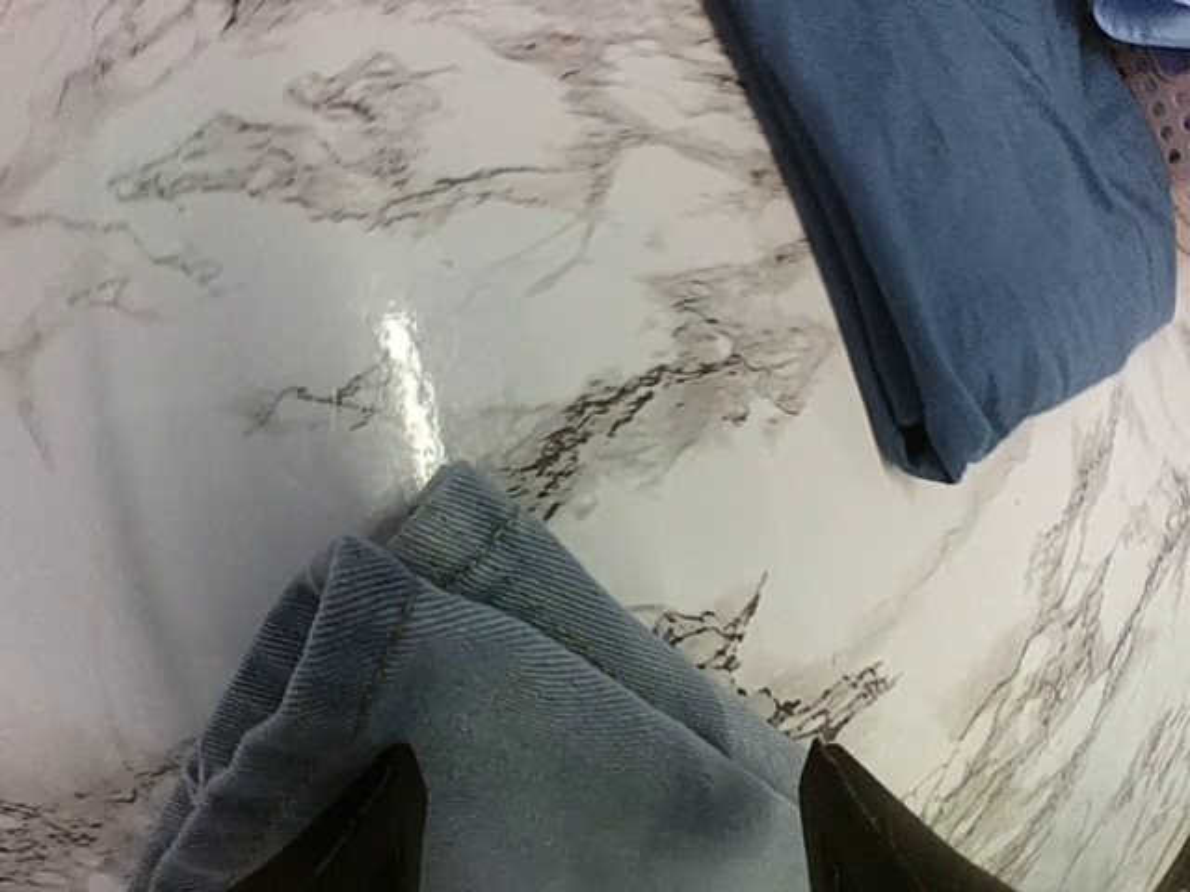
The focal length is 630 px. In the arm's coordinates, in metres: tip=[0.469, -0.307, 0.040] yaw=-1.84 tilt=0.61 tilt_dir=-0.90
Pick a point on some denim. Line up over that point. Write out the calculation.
Denim: pixel (588, 762)
Spot straight below the gripper: (575, 745)
Error right in the image ≈ 0.002 m
Error up in the image ≈ -0.005 m
Image right, in the arm's axes = (cos(yaw), sin(yaw)) = (cos(-1.84), sin(-1.84)) = (-0.266, -0.964)
Image up, in the arm's axes = (-sin(yaw), cos(yaw)) = (0.964, -0.266)
Move = error right × image right + error up × image up = 0.002 × (-0.266, -0.964) + (-0.005) × (0.964, -0.266) = (-0.005, -0.001) m
New position = tip + move = (0.469, -0.307) + (-0.005, -0.001) = (0.464, -0.308) m
Distance to move = √((-0.005)² + (-0.001)²) = 0.005 m
Lined up to begin with (within 0.02 m)? 0.005 < 0.02, so yes
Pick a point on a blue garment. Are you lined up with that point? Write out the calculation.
Blue garment: pixel (964, 149)
Spot straight below the gripper: (575, 745)
Error right in the image ≈ 0.117 m
Error up in the image ≈ 0.144 m
Image right, in the arm's axes = (cos(yaw), sin(yaw)) = (cos(-1.84), sin(-1.84)) = (-0.266, -0.964)
Image up, in the arm's axes = (-sin(yaw), cos(yaw)) = (0.964, -0.266)
Move = error right × image right + error up × image up = 0.117 × (-0.266, -0.964) + 0.144 × (0.964, -0.266) = (0.108, -0.151) m
New position = tip + move = (0.469, -0.307) + (0.108, -0.151) = (0.577, -0.458) m
Distance to move = √(0.108² + (-0.151)²) = 0.186 m
Lined up (within 0.02 m)? 0.186 ≥ 0.02, so no
